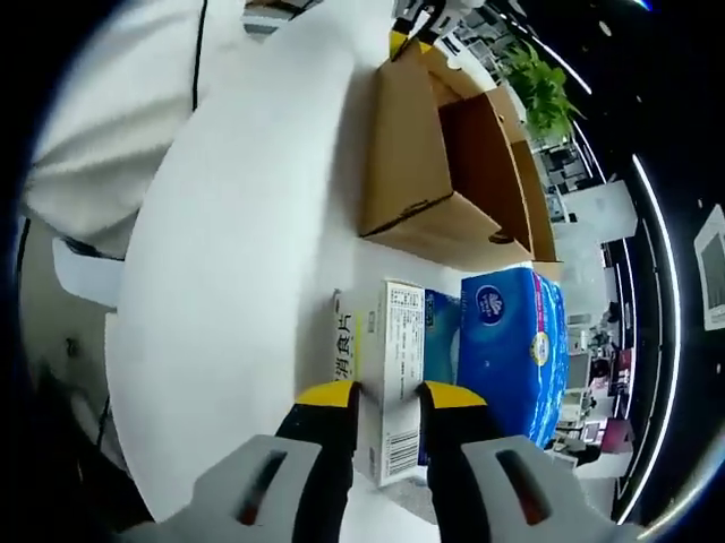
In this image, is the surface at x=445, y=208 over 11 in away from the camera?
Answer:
Nope.
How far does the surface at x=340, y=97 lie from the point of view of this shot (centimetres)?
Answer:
About 20.5 cm.
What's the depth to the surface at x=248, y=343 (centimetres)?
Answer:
About 12.6 cm.
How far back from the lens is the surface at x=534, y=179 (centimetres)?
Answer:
About 35.2 cm.
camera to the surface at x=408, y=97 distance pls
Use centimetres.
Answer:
About 17.7 cm.
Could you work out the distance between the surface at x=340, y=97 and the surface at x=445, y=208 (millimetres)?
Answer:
About 189 mm.
